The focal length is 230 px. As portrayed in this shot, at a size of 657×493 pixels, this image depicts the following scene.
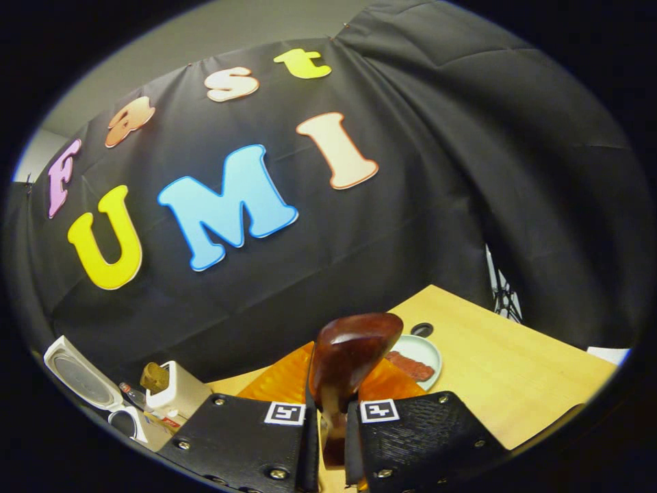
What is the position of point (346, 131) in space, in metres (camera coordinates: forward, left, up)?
(0.629, -0.058, 0.423)

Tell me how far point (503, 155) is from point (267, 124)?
0.733 meters

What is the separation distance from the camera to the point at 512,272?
22.05 inches

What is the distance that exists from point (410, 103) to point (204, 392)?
1.209 metres

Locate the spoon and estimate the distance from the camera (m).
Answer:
[352, 352], 0.064 m

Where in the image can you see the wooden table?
(506, 374)

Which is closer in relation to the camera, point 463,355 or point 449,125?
point 463,355

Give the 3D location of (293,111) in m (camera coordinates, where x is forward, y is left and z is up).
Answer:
(0.591, 0.115, 0.502)

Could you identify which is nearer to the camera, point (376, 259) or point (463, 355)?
point (463, 355)

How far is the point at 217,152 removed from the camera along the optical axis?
0.541 meters

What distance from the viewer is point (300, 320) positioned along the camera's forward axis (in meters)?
0.622

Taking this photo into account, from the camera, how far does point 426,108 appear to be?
0.567 metres

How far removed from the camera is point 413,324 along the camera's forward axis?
0.474m

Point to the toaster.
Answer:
[181,394]

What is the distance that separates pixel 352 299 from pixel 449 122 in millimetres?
731

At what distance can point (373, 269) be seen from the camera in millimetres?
651

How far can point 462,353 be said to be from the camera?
32.1 centimetres

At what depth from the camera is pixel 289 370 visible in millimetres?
98

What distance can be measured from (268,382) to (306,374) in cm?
2.0

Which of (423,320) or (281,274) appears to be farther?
(281,274)
